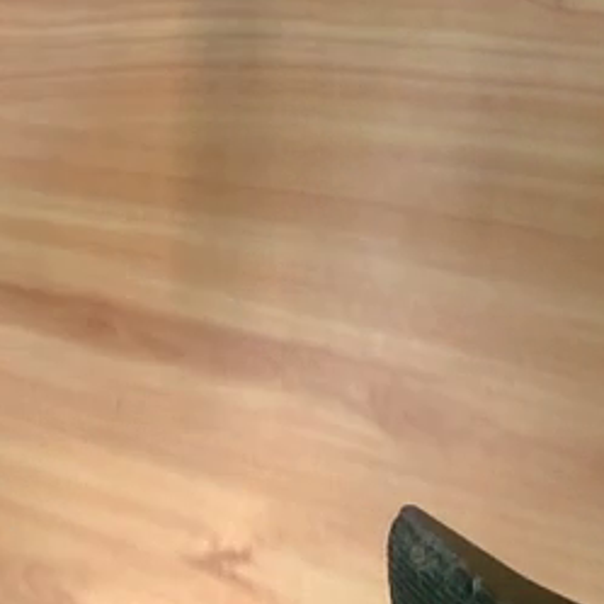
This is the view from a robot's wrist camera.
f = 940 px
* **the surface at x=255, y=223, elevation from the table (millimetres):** 0
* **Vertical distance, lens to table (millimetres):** 194
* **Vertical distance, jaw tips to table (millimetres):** 86
